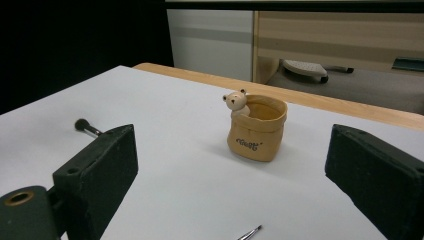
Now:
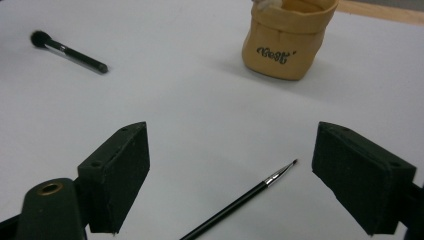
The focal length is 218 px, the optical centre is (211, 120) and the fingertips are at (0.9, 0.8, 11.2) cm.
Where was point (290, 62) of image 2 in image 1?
[259, 149]
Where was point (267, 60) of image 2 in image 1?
[244, 147]
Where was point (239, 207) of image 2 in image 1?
out of view
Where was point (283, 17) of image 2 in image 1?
[249, 121]
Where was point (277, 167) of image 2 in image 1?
[246, 229]
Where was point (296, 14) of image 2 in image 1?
[258, 120]
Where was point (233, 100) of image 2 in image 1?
[218, 176]
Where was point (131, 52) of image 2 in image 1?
[146, 135]
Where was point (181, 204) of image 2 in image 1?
out of view
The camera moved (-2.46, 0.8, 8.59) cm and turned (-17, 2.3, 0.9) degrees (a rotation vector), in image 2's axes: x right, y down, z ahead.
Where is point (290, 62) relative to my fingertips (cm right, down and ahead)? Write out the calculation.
Match in image 1: (259, 149)
Lens distortion: small
With the camera's turn undone = (259, 149) rotated by (17, -2.3, -0.9) degrees = (250, 83)
Parallax in x = 250 - 290 = -40 px
Pixels from centre = 250 - 211 = 39 px
Depth = (focal length * move right - pixels from centre * move ahead) / parallax = (218 * (-2.46) - 39 * 8.59) / (-40) = (-536.28 - 335.01) / (-40) = -871.29 / (-40) = 21.8 cm
Right of the camera = (x - centre x) * depth / focal length = (290 - 211) * 21.8 / 218 = 7.9 cm
Down from the camera = (y - centre y) * depth / focal length = (62 - 120) * 21.8 / 218 = -5.8 cm
Offset = (right, down, depth) - fingertips = (7.9, -5.8, 21.8) - (0.9, 0.8, 11.2) = (7.0, -6.6, 10.6) cm
Between the fingers? no
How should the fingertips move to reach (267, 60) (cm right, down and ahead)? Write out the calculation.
Match in image 1: (244, 147)
Lens distortion: small
With the camera's turn undone = (244, 147) rotated by (17, -2.3, -0.9) degrees = (235, 81)
Parallax in x = 235 - 267 = -32 px
Pixels from centre = 235 - 211 = 24 px
Depth = (focal length * move right - pixels from centre * move ahead) / parallax = (218 * (-2.46) - 24 * 8.59) / (-32) = (-536.28 - 206.16) / (-32) = -742.44 / (-32) = 23.2 cm
Right of the camera = (x - centre x) * depth / focal length = (267 - 211) * 23.2 / 218 = 6.0 cm
Down from the camera = (y - centre y) * depth / focal length = (60 - 120) * 23.2 / 218 = -6.4 cm
Offset = (right, down, depth) - fingertips = (6.0, -6.4, 23.2) - (0.9, 0.8, 11.2) = (5.1, -7.2, 12.0) cm
Between the fingers? no
